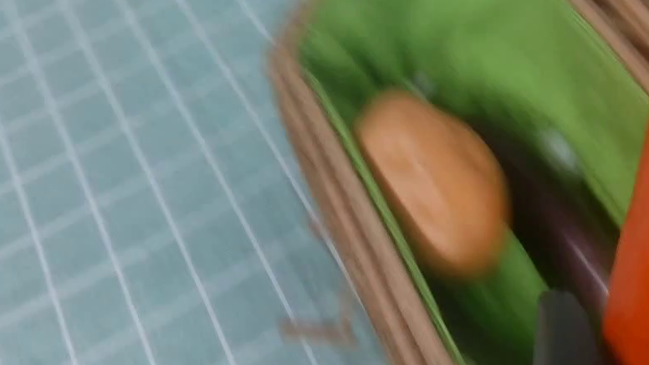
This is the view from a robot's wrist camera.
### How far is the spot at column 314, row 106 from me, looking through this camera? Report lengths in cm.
about 37.2 cm

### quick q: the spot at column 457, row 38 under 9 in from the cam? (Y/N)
N

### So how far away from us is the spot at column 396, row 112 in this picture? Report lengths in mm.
about 369 mm

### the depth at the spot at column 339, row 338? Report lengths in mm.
about 441 mm

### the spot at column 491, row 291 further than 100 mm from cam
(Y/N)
Y

